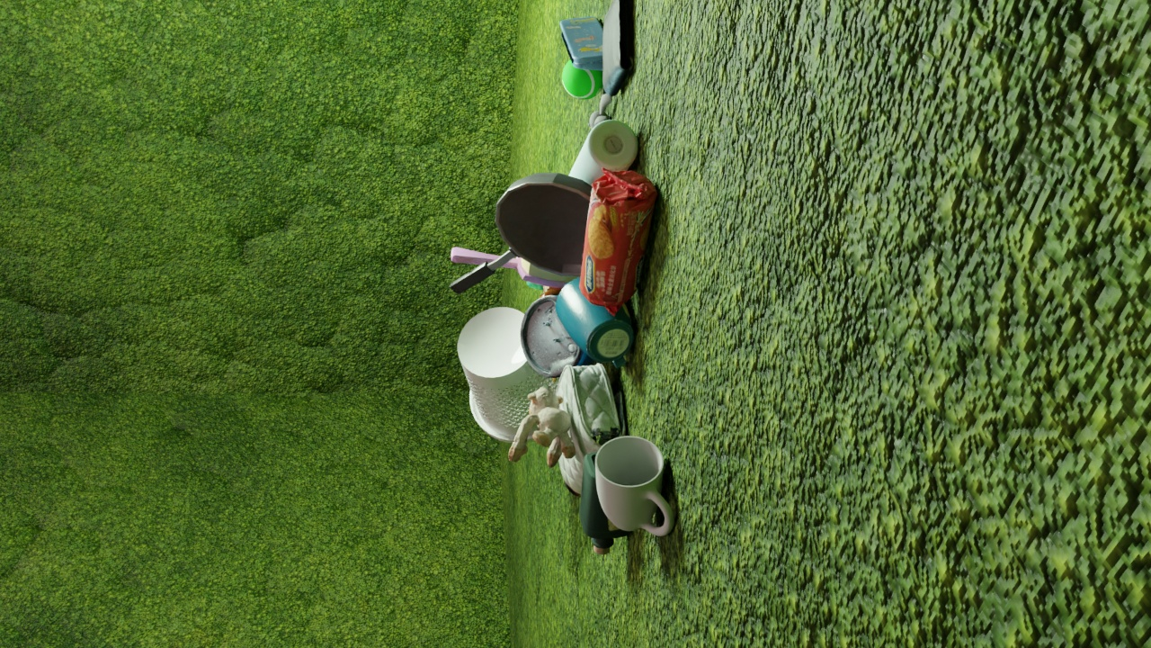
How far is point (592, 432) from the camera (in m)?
1.113
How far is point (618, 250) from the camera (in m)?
0.928
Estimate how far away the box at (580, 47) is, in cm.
122.9
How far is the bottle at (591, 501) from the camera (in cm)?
103.6
